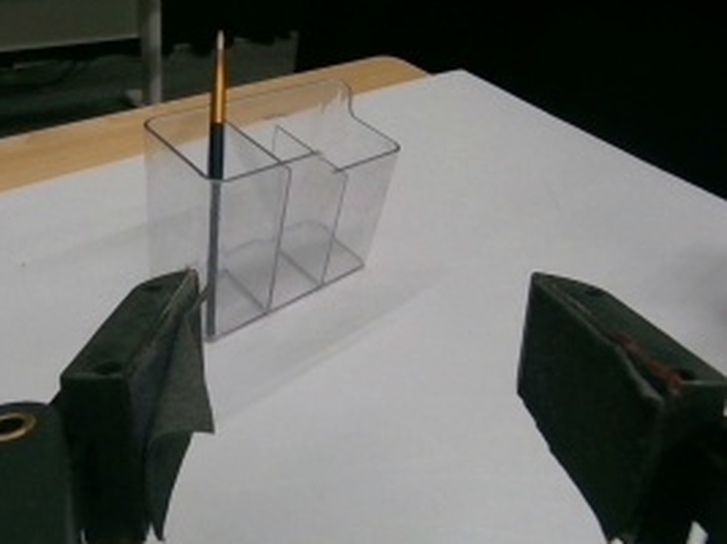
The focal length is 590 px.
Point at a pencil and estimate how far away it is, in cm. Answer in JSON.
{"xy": [219, 63], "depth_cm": 28.5}
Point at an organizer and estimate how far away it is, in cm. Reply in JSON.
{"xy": [270, 227], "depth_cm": 28.6}
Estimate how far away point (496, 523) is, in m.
0.26
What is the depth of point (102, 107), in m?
1.86
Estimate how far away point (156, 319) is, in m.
0.08
